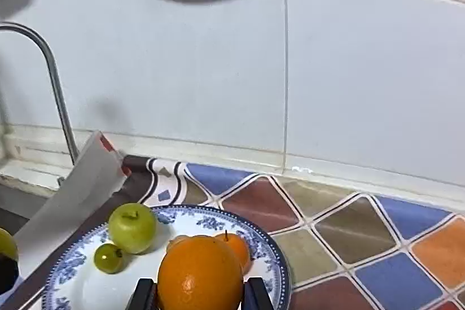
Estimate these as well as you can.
Seen from the camera, does reaching the small greenish fruit at [108, 255] from its left put the hand between the large orange at [199, 275] and the small greenish fruit at [108, 255]?
No.

Which of the green apple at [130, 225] or the large orange at [199, 275] would a ball rolled straight from the camera at constant speed hit first, if aimed at each in turn?
The large orange.

Suppose a robot must pull the green apple, not push it, so it lines up with the image centre. Which side of the green apple should the gripper hold, right or left?
Right.

